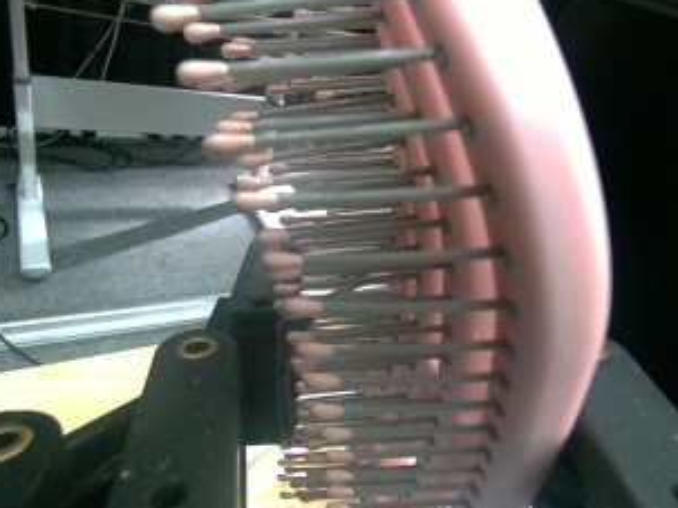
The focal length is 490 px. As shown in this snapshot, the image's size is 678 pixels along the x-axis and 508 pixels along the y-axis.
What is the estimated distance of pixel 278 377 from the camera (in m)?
0.086

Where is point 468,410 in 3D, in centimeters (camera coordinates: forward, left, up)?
(6.7, -1.8, -2.1)

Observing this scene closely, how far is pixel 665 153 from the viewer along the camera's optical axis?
1.009m

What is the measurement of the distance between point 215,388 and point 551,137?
0.052 metres

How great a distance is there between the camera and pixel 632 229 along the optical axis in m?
1.066

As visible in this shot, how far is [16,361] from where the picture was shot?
102.1cm

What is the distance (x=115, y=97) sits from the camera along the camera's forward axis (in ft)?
4.627

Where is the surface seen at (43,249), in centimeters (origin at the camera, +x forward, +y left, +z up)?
(126.8, 79.5, 1.2)

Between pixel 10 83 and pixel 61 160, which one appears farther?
pixel 61 160

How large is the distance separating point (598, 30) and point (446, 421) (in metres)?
1.294

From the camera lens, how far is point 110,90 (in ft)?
4.562

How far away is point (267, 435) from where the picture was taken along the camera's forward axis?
8.8 centimetres

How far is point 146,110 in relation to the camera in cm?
148.0

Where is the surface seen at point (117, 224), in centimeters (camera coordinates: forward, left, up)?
(150.5, 70.1, 9.2)

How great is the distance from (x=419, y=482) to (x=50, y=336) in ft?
4.070

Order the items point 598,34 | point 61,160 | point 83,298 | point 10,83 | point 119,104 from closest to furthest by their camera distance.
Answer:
1. point 598,34
2. point 83,298
3. point 119,104
4. point 10,83
5. point 61,160

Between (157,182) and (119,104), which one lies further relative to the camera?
(157,182)

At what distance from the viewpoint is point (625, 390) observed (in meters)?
0.069

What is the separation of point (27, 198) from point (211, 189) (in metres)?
0.623

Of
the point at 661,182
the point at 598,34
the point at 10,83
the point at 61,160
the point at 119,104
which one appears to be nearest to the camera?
the point at 661,182

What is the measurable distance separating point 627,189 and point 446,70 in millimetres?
1192

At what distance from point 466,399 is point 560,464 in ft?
0.054
